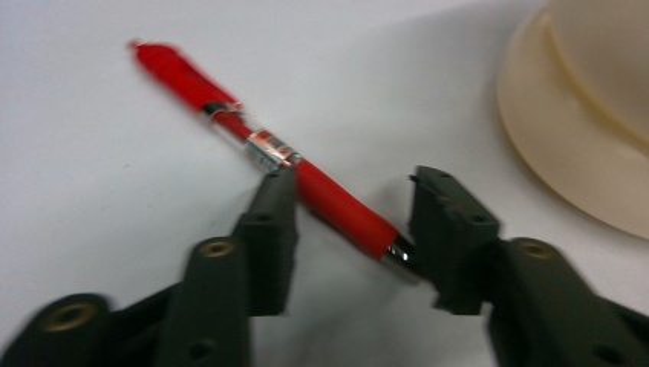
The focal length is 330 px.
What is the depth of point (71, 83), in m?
0.14
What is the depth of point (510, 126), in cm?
11.9
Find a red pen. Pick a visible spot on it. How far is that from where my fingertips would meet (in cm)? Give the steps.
Where the fingertips would meet: pixel (352, 205), depth ≈ 11.4 cm
Red pen: pixel (349, 217), depth ≈ 10.4 cm
Forward = object depth - fingertip depth = 10.4 - 11.4 = -1.0 cm
Right of the fingertips ≈ -0.2 cm
Down from the fingertips ≈ 0.3 cm
Total distance = √(forward² + right² + down²) = √((-1.0)² + (-0.2)² + 0.3²) = 1.1 cm
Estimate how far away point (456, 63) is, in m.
0.15
